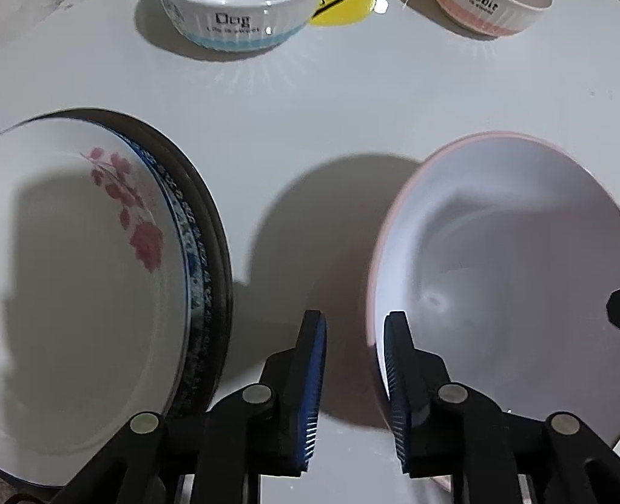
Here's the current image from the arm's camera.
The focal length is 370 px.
What distance is pixel x=552, y=141 from the camera at? Roughly is fine. 25 cm
What distance is pixel x=239, y=260 from the camera at? Roughly is fine. 19 cm
What distance is pixel x=301, y=115 from the camera at? Roughly is fine. 22 cm
What distance is pixel x=176, y=119 from the camera at? Roughly is fine. 20 cm
